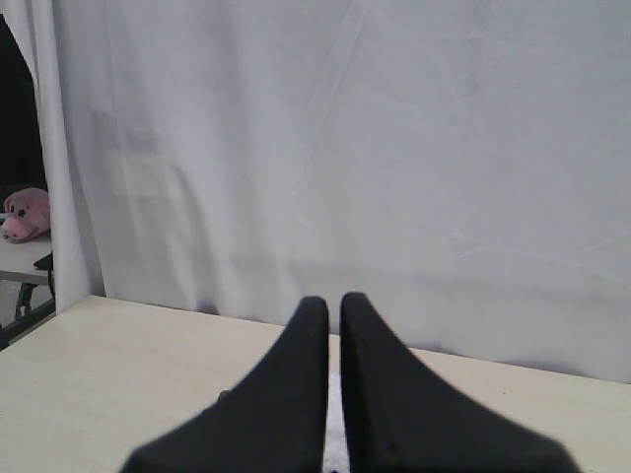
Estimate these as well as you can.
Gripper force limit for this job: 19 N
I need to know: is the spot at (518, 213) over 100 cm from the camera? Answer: no
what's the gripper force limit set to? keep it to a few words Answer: 19 N
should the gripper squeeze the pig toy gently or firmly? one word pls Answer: Gently
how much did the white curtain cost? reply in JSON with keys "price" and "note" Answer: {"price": null, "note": "can't tell the curtain's price from a photo"}
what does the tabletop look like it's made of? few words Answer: Light wood or wood-look laminate
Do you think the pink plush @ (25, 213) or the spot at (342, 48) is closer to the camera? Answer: spot at (342, 48)
